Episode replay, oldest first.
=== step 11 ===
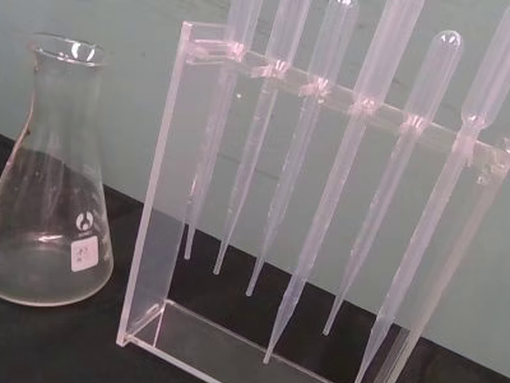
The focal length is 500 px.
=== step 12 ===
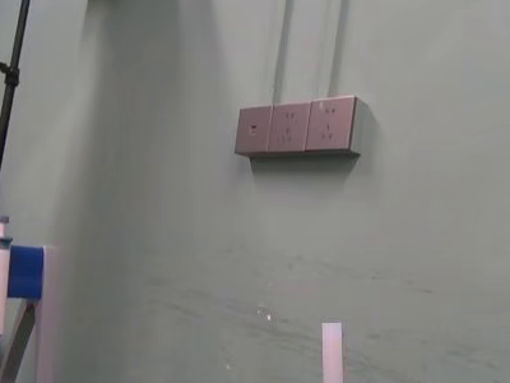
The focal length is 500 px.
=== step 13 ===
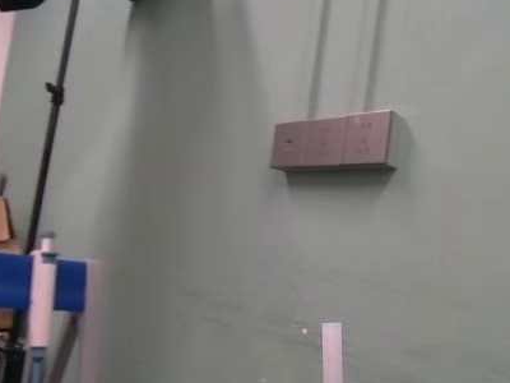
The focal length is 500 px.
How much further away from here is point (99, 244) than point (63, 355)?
82.7 cm.
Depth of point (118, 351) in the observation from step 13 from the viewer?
136.5 cm.
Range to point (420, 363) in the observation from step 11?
36.6 cm.
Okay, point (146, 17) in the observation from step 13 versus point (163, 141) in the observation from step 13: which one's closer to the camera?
Point (163, 141) in the observation from step 13.
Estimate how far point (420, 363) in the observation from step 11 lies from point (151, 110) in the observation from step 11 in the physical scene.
55.5 cm.
